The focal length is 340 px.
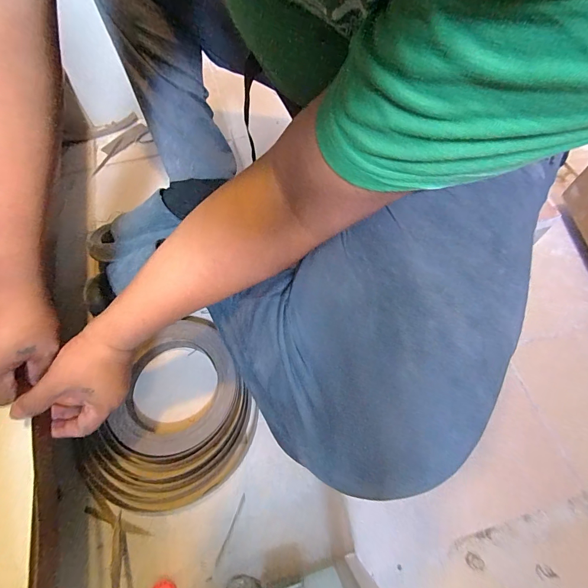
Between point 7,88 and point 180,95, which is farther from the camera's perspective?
point 180,95

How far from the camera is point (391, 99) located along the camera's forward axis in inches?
6.02

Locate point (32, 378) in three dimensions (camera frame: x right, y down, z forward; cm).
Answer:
(-26.7, 8.7, 35.2)

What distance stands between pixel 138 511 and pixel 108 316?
268 millimetres

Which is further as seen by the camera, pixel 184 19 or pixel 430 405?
pixel 184 19

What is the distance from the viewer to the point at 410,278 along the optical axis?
0.696 ft

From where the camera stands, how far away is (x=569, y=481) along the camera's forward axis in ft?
1.562

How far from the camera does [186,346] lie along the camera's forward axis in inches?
21.13

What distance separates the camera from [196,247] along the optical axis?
0.294 meters

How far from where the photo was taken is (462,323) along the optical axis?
0.197 meters

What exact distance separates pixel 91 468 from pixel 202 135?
0.495 metres

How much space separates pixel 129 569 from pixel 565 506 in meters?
0.561

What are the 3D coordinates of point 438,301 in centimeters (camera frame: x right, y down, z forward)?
(8.4, 0.5, 20.1)

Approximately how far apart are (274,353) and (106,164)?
0.708m

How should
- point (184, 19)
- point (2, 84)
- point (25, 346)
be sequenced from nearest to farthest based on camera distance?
point (2, 84)
point (25, 346)
point (184, 19)

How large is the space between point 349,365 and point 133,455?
1.275 ft

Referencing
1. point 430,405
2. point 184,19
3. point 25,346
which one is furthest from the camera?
point 184,19

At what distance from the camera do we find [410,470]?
0.189 m

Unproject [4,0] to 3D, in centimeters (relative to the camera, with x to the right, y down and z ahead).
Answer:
(-18.1, -18.3, 21.5)

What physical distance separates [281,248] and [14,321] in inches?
9.72

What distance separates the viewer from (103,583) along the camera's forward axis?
1.330ft

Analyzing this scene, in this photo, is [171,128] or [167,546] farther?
[171,128]

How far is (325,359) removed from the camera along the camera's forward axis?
215mm
